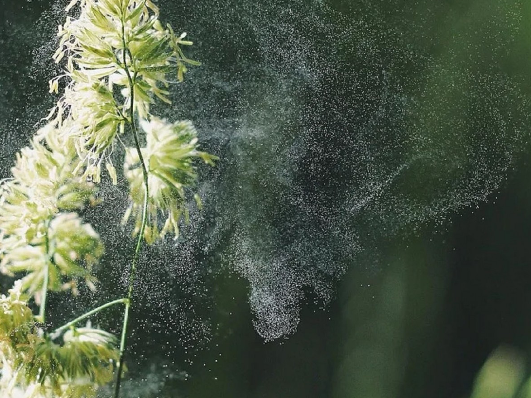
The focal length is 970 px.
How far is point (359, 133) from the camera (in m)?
0.191
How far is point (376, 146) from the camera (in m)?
0.191
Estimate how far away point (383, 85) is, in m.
0.191
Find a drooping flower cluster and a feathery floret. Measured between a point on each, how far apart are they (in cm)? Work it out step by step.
Drooping flower cluster: at (58, 229), depth ≈ 14.4 cm
Feathery floret: at (163, 176), depth ≈ 15.2 cm
Difference across the image ≈ 1.8 cm
Depth difference = 15.2 − 14.4 = 0.8 cm
Distance = √(difference across the image² + depth difference²) = √(1.8² + 0.8²) = 2.0 cm
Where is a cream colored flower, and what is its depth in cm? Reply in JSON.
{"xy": [115, 57], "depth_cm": 15.0}
